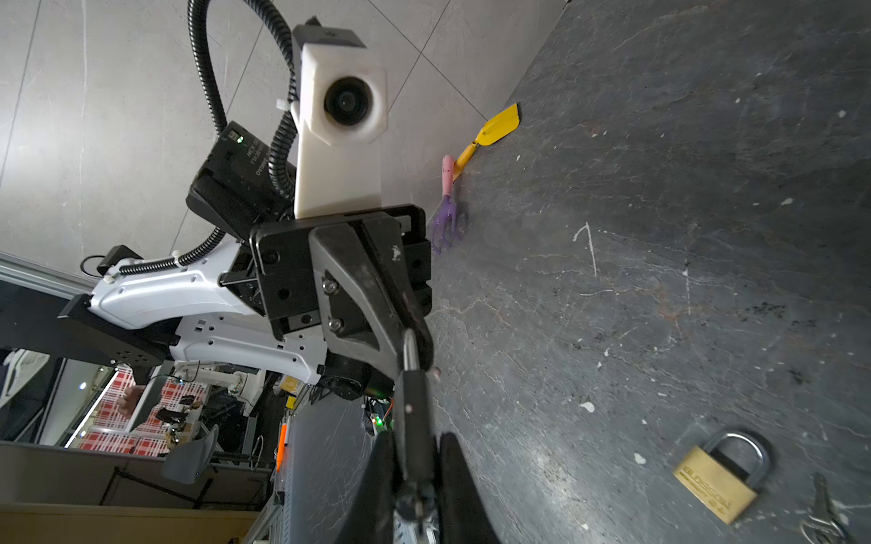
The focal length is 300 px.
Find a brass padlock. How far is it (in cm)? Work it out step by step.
Position in the image: (727, 495)
Endpoints: (699, 499), (755, 439)
Size in the image = √((755 - 699)² + (499 - 439)²) = 82 px
Real size ≈ 5.2 cm
Distance from the camera = focal length · real size / size in the image = 300 · 5.2 / 82 = 19.0 cm
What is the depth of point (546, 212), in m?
0.42
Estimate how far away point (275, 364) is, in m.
0.44
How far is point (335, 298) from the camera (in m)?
0.15
